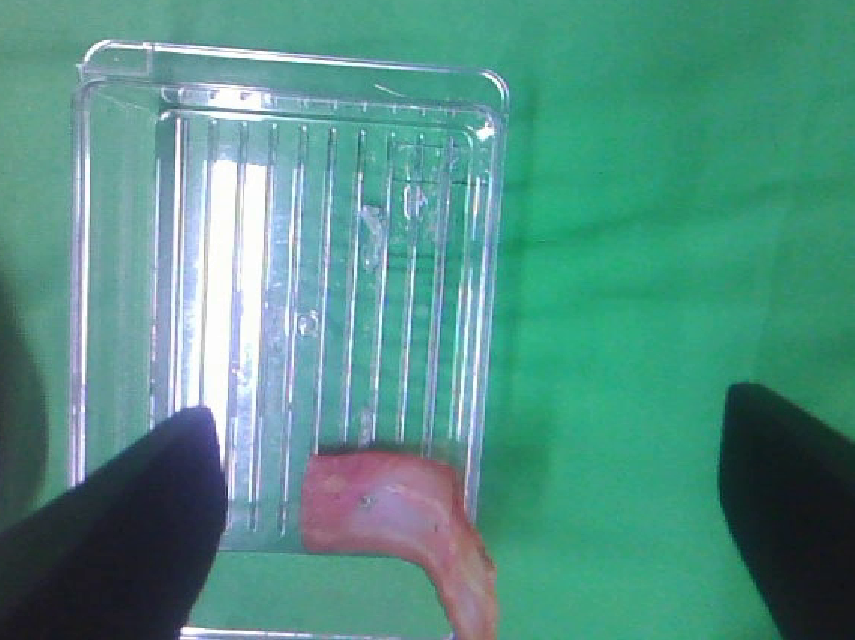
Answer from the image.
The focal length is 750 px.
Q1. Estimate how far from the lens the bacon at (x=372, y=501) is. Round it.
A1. Approx. 12 inches

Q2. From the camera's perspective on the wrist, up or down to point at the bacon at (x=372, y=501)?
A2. Down

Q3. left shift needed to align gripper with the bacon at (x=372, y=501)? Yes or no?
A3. Yes

